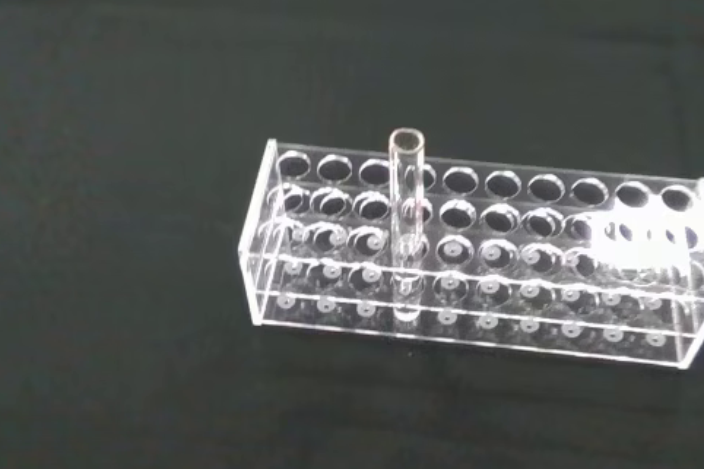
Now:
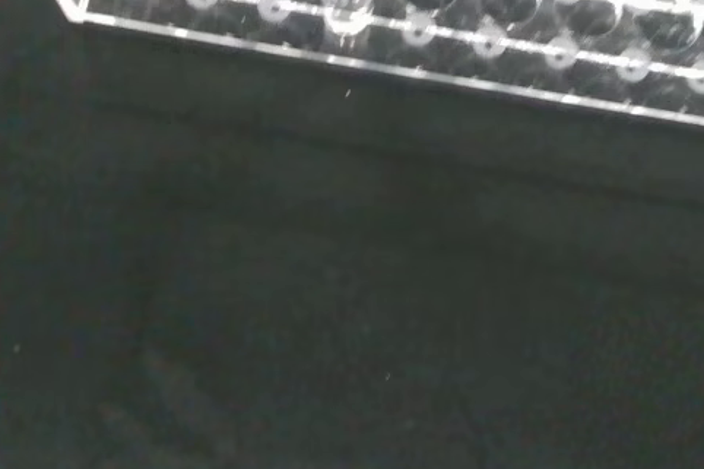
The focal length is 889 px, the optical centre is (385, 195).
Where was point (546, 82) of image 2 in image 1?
[522, 340]
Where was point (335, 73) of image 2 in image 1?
[401, 343]
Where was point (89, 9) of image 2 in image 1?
[264, 317]
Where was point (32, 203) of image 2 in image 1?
[236, 424]
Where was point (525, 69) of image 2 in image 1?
[509, 333]
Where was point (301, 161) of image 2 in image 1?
[386, 393]
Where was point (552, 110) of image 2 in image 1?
[529, 358]
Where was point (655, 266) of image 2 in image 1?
[599, 443]
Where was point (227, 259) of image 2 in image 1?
[347, 450]
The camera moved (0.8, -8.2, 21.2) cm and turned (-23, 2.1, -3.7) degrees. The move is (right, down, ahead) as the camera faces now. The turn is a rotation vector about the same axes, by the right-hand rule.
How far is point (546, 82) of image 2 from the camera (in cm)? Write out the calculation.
In image 1: (522, 340)
Lens distortion: small
Corrected for the turn = (522, 340) rotated by (23, -2.1, 3.7) degrees = (492, -14)
Shift in y = -14 - 82 = -96 px
Pixels from centre = -14 - 195 = -209 px
Depth = (focal length * move down - pixels from centre * move ahead) / shift = (889 * (-8.2) - (-209) * 21.2) / (-96) = (-7289.8 - (-4430.8)) / (-96) = -2859 / (-96) = 29.8 cm
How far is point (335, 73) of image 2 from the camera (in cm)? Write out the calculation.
In image 1: (401, 343)
Lens distortion: small
Corrected for the turn = (401, 343) rotated by (23, -2.1, 3.7) degrees = (370, -19)
Shift in y = -19 - 73 = -92 px
Pixels from centre = -19 - 195 = -214 px
Depth = (focal length * move down - pixels from centre * move ahead) / shift = (889 * (-8.2) - (-214) * 21.2) / (-92) = (-7289.8 - (-4536.8)) / (-92) = -2753 / (-92) = 29.9 cm
